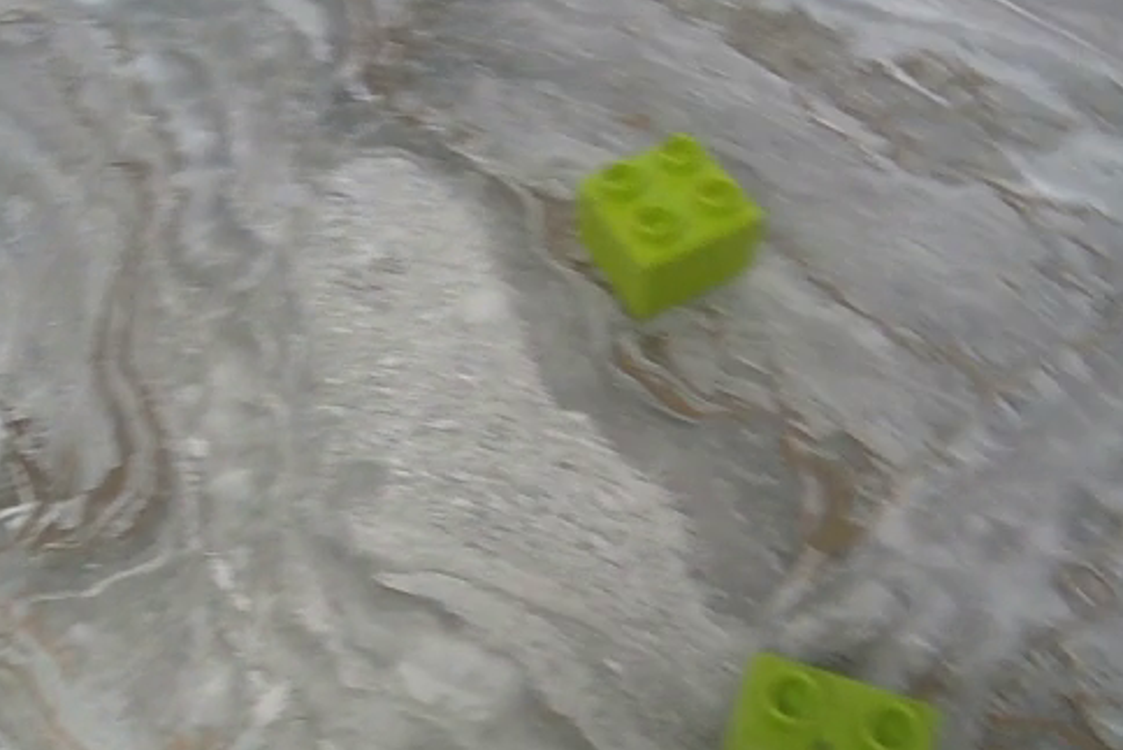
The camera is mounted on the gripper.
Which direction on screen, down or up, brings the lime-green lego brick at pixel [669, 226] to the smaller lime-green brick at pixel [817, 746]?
down

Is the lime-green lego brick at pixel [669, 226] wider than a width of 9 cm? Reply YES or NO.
NO

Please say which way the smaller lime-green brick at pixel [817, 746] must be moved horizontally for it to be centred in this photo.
left

